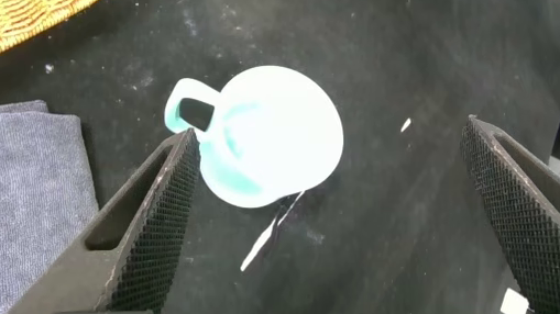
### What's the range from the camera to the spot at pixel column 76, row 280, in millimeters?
approx. 68 mm

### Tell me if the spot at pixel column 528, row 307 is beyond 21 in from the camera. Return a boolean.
false

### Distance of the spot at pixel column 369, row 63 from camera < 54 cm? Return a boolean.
true

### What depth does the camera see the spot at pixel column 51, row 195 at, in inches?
approx. 8.7 in

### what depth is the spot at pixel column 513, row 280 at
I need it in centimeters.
approx. 37.4 cm

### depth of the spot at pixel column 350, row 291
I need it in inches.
approx. 11.6 in

